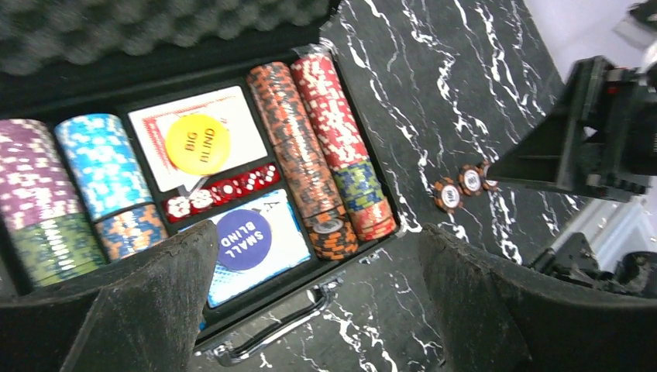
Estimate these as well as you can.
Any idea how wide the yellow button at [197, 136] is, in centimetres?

4.7

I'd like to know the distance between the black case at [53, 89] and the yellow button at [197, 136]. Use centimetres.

9.5

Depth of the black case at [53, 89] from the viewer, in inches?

8.7

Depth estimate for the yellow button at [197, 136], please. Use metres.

0.260

